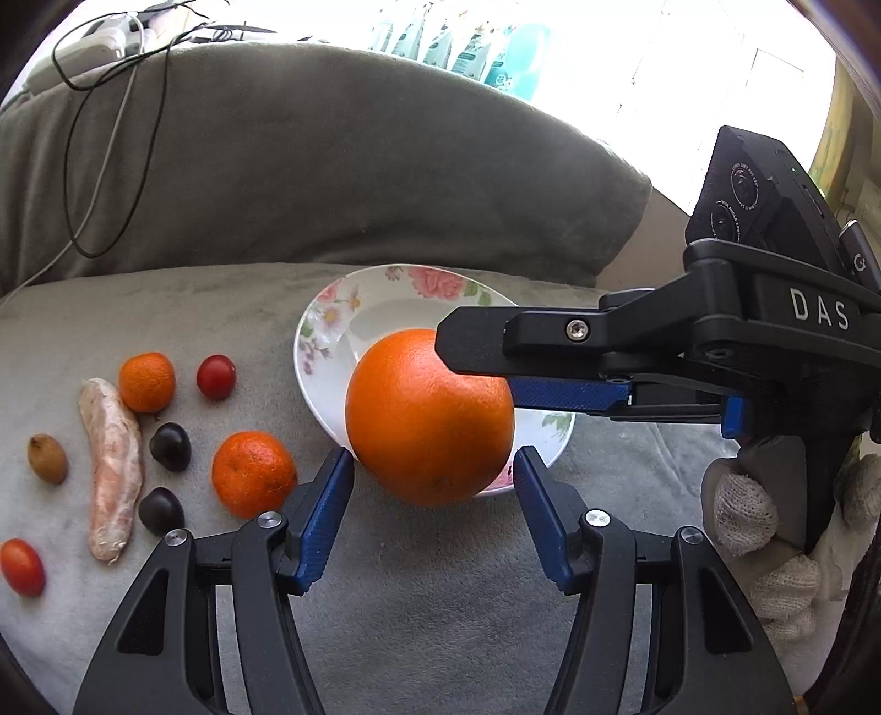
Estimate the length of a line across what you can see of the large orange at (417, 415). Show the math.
Real span ≈ 5.9 cm
Edges: (354, 371), (499, 472)
Apparent span = √((499 − 354)² + (472 − 371)²) = 177 px
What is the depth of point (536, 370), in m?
0.08
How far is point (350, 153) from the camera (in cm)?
23.8
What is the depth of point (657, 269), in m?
0.54
